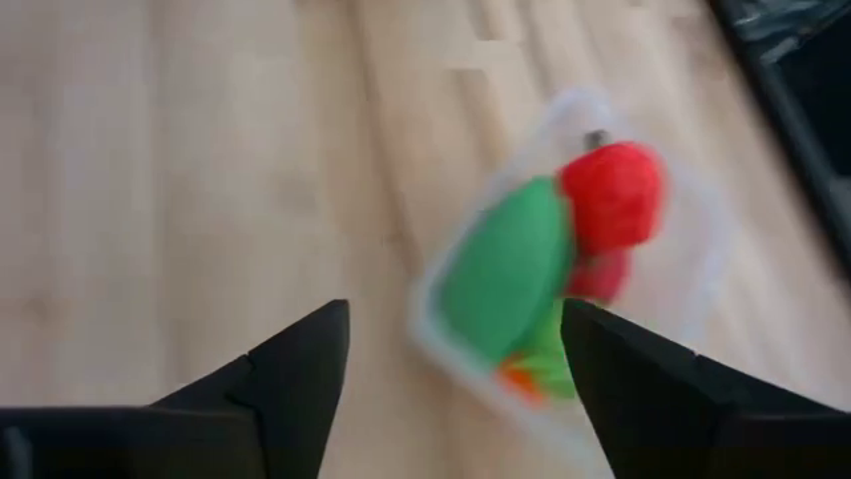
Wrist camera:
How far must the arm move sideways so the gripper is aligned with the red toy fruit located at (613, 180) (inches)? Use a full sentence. With respect to the gripper tips, the lateral displacement of the red toy fruit located at (613, 180) is 3 in to the right.
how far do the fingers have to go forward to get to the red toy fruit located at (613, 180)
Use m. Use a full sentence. The forward distance from the fingertips along the gripper's axis to the red toy fruit located at (613, 180) is 0.12 m.
